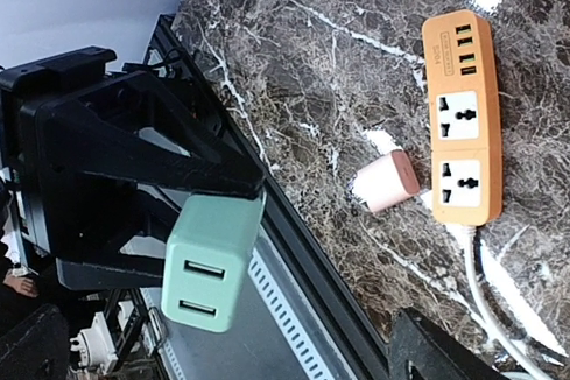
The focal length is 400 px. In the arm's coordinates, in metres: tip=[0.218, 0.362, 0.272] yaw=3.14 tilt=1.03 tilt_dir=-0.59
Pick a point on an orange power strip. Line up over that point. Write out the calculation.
Orange power strip: at (458, 46)
Where the gripper would land: (514, 208)
Error right in the image ≈ -0.031 m
Error up in the image ≈ 0.122 m
Image right, in the arm's axes = (cos(yaw), sin(yaw)) = (cos(3.14), sin(3.14)) = (-1.000, 0.002)
Image up, in the arm's axes = (-sin(yaw), cos(yaw)) = (-0.002, -1.000)
Move = error right × image right + error up × image up = -0.031 × (-1.000, 0.002) + 0.122 × (-0.002, -1.000) = (0.031, -0.122) m
New position = tip + move = (0.218, 0.362) + (0.031, -0.122) = (0.249, 0.240) m
Length of the move = √(0.031² + (-0.122)²) = 0.126 m
Lined up before the move (within 0.02 m)? 0.126 ≥ 0.02, so no
